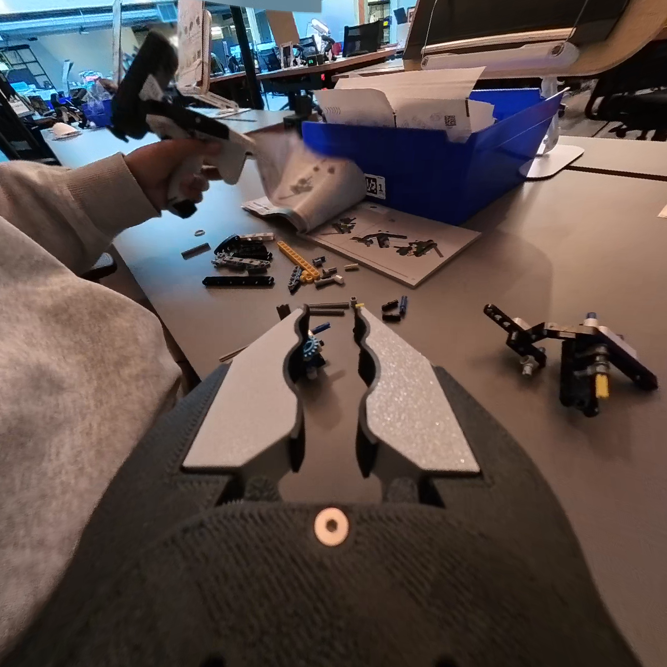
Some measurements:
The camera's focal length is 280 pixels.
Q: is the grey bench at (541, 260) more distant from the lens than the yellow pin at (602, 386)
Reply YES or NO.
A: YES
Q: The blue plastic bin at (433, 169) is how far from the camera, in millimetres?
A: Approximately 322 mm.
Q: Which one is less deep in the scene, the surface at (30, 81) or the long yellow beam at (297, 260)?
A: The closer one is the long yellow beam at (297, 260).
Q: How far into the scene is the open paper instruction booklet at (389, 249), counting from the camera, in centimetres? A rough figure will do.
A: I'd estimate 33 cm.
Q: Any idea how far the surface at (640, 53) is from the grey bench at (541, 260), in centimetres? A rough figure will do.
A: approx 196 cm
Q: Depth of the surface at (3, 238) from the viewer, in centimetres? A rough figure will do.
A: Looks like 20 cm.
